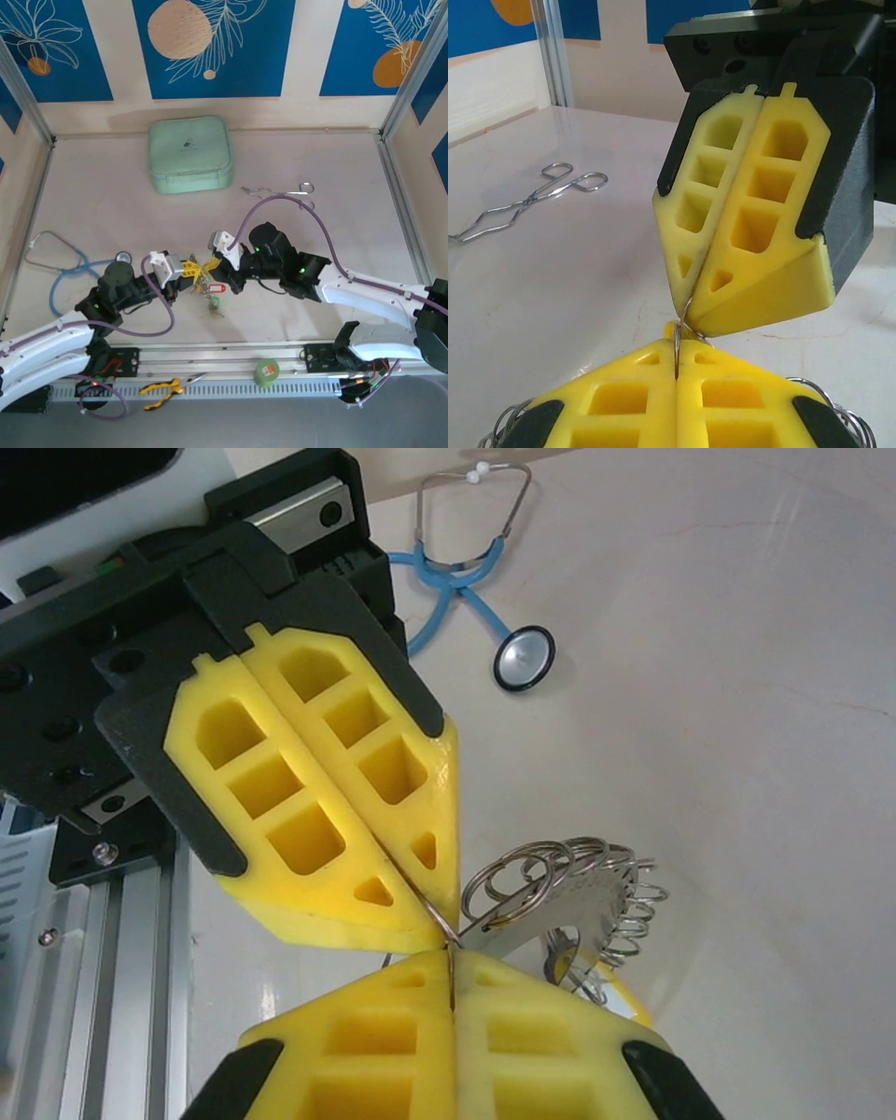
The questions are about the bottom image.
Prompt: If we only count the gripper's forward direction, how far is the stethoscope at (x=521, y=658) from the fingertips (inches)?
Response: 11.4 in

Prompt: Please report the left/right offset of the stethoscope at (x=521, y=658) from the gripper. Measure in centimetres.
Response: Right: 4.5 cm

